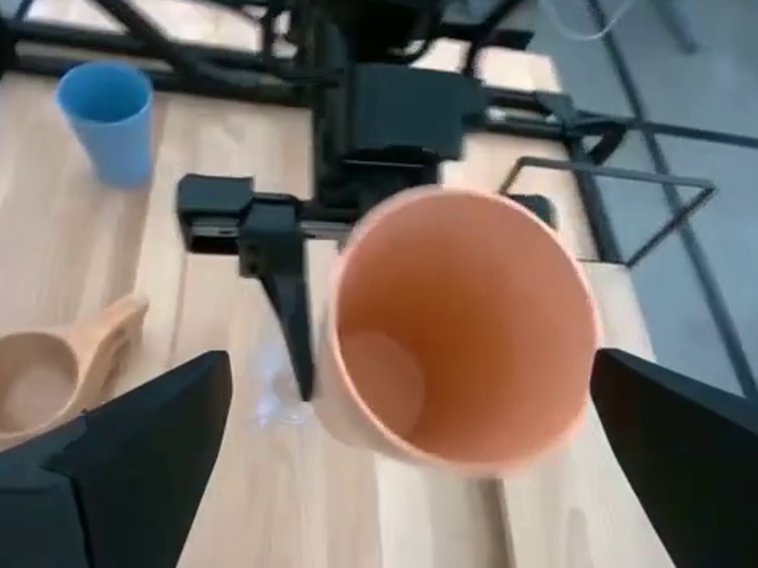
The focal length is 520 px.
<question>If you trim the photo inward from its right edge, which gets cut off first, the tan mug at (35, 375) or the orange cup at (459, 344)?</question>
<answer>The orange cup.</answer>
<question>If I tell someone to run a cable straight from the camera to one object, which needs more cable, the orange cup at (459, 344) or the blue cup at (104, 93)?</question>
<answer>The blue cup.</answer>
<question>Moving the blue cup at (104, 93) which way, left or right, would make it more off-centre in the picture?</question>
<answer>Left.</answer>
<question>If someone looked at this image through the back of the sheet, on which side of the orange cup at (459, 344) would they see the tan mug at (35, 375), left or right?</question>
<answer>Right.</answer>
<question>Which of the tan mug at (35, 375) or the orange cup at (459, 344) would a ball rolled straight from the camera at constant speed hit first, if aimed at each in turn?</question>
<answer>The orange cup.</answer>
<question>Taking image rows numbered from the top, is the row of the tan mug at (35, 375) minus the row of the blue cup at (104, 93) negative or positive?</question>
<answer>Positive.</answer>
